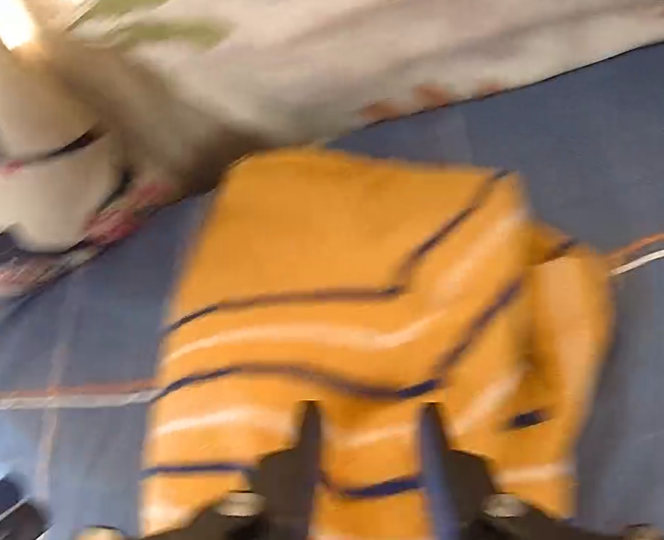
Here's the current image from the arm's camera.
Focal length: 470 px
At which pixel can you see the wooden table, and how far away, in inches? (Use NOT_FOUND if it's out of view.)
NOT_FOUND
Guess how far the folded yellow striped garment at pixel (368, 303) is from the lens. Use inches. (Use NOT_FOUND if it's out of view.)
6.9 inches
